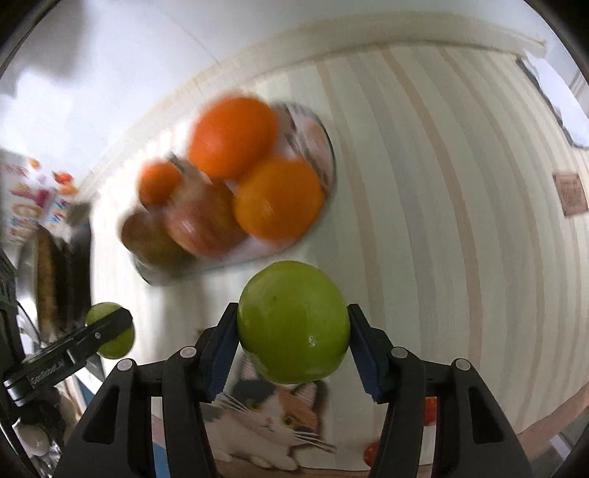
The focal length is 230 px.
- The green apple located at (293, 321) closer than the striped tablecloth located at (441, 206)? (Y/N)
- Y
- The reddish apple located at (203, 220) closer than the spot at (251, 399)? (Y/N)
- Y
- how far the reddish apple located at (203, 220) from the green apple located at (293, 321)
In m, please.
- Best guess: 0.105 meters.
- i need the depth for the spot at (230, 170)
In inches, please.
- Close to 6.2 inches.
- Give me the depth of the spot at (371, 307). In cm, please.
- About 16.7 centimeters.
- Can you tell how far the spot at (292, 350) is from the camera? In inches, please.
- It's about 3.2 inches away.
